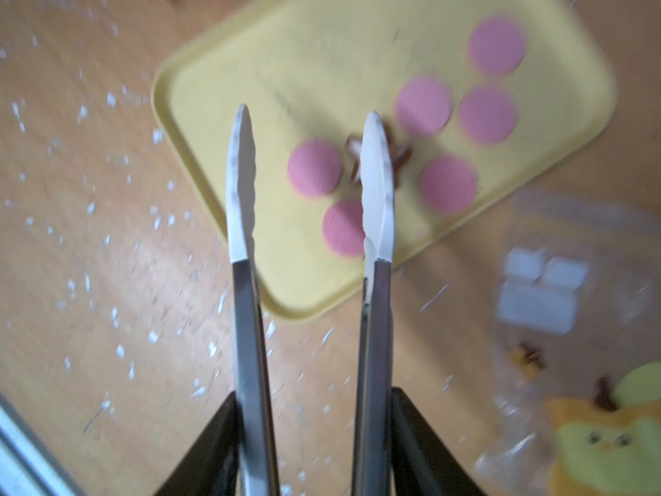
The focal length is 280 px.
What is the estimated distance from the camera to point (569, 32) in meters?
0.230

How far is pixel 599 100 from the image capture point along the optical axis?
0.753 feet

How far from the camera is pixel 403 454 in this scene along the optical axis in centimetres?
7.8

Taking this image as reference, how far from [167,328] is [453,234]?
0.776 ft

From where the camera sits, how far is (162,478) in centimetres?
21.1

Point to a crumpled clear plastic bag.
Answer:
(594, 265)

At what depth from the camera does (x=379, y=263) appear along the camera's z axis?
92mm

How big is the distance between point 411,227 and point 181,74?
0.218 m

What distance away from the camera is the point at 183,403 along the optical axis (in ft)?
0.699

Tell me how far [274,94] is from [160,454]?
0.284 metres

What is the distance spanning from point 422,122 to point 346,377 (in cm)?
19.4

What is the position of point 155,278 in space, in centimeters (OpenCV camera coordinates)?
(-14.2, 2.3, 21.4)

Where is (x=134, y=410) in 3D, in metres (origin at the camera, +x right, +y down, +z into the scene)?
(-0.158, 0.121, 0.211)

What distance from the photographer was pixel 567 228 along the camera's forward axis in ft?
0.740

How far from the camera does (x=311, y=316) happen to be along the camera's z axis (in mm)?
213
